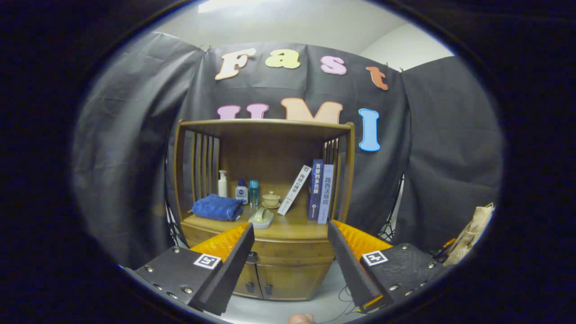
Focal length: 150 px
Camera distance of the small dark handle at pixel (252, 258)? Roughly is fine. From the lens, the small dark handle at pixel (252, 258) is about 14 in away.
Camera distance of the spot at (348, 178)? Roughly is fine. From the lens, the spot at (348, 178) is about 15 in away.
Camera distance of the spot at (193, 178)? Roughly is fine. From the lens, the spot at (193, 178) is about 19 in away.
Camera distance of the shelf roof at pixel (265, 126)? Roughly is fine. From the lens, the shelf roof at pixel (265, 126) is about 17 in away.
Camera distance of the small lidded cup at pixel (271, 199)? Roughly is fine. From the lens, the small lidded cup at pixel (271, 199) is about 25 in away.
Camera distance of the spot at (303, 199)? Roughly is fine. From the lens, the spot at (303, 199) is about 29 in away.
